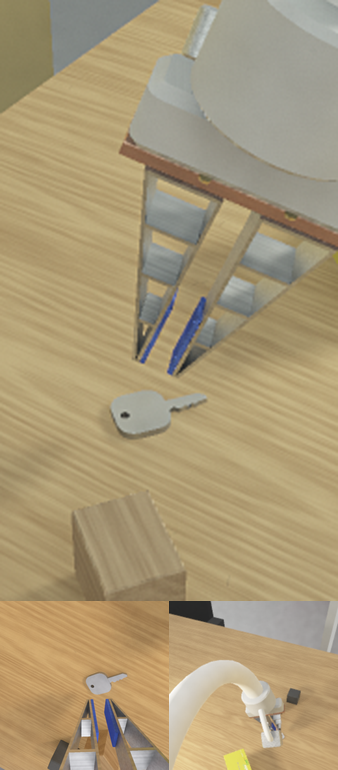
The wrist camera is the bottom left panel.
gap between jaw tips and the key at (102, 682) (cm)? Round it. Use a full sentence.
The distance from the fingertips to the key at (102, 682) is 3cm.
